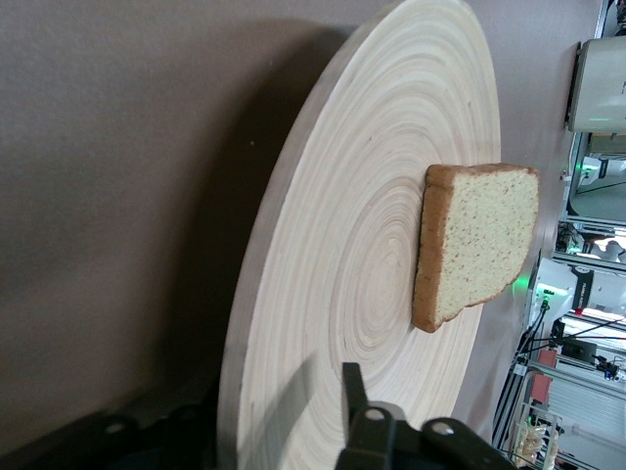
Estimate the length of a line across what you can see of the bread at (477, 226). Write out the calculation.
Physical span: about 10.6 cm
Edges: (470, 306), (484, 165)
Span in the image = sqrt((484 - 470)^2 + (306 - 165)^2) = 142 px
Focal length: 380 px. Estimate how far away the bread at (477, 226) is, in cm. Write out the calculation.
Depth = focal length * physical span / span in the image = 380 * 10.6 / 142 = 28.4 cm
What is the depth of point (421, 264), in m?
0.260
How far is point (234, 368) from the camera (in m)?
0.093
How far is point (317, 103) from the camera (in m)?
0.104
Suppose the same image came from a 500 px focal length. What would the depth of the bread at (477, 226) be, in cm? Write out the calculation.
Depth = focal length * physical span / span in the image = 500 * 10.6 / 142 = 37.3 cm
